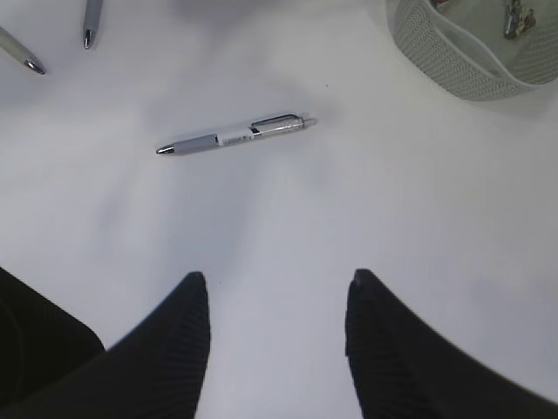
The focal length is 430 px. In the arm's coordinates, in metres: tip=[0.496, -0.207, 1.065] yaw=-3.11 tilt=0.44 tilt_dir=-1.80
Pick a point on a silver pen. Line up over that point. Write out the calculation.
Silver pen: pixel (285, 124)
Going straight down, the gripper lands at: (235, 220)
Error right in the picture: about 0.048 m
Error up in the picture: about 0.089 m
Picture right, in the arm's axes = (cos(yaw), sin(yaw)) = (cos(-3.11), sin(-3.11)) = (-1.000, -0.032)
Picture up, in the arm's axes = (-sin(yaw), cos(yaw)) = (0.032, -1.000)
Move = error right * picture right + error up * picture up = 0.048 * (-1.000, -0.032) + 0.089 * (0.032, -1.000) = (-0.045, -0.091) m
Target = tip + move = (0.496, -0.207) + (-0.045, -0.091) = (0.451, -0.298) m
Distance to move = sqrt((-0.045)^2 + (-0.091)^2) = 0.102 m
Lined up before the move (within 0.02 m)? 0.102 >= 0.02, so no
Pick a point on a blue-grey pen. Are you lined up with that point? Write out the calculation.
Blue-grey pen: pixel (96, 15)
Going straight down, the gripper lands at: (235, 220)
Error right in the picture: about -0.122 m
Error up in the picture: about 0.185 m
Picture right, in the arm's axes = (cos(yaw), sin(yaw)) = (cos(-3.11), sin(-3.11)) = (-1.000, -0.032)
Picture up, in the arm's axes = (-sin(yaw), cos(yaw)) = (0.032, -1.000)
Move = error right * picture right + error up * picture up = -0.122 * (-1.000, -0.032) + 0.185 * (0.032, -1.000) = (0.128, -0.181) m
Target = tip + move = (0.496, -0.207) + (0.128, -0.181) = (0.624, -0.388) m
Distance to move = sqrt(0.128^2 + (-0.181)^2) = 0.222 m
Lined up (within 0.02 m)? 0.222 >= 0.02, so no
